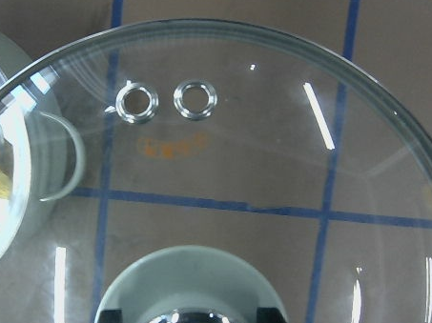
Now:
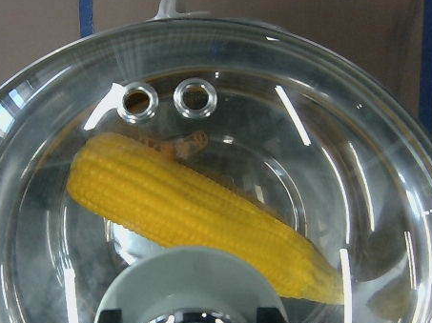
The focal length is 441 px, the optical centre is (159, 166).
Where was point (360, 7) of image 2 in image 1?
[70, 6]
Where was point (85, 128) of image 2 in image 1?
out of view
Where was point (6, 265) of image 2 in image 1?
out of view
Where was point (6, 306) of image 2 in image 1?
out of view
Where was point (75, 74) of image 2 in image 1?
out of view
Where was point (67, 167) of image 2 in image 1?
out of view
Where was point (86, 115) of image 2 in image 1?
out of view
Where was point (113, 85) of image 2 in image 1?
out of view
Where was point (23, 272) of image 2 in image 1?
out of view
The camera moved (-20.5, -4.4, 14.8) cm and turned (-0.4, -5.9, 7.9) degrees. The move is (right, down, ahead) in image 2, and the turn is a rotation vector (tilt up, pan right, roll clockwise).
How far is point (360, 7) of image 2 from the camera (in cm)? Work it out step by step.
In image 1: (70, 6)
Lens distortion: small
Without the rotation = (70, 6) rotated by (0.4, 5.9, -7.9) degrees = (95, 16)
Disparity in x = 95 - 360 = -265 px
Pixels from centre = 95 - 159 = -64 px
Depth = (focal length * move right - pixels from centre * move ahead) / disparity = (441 * (-20.5) - (-64) * 14.8) / (-265) = (-9040.5 - (-947.2)) / (-265) = -8093.3 / (-265) = 30.5 cm
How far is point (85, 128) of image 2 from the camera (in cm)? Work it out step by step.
In image 1: out of view, so can't triangulate
Depth by eye ~ 23.5 cm
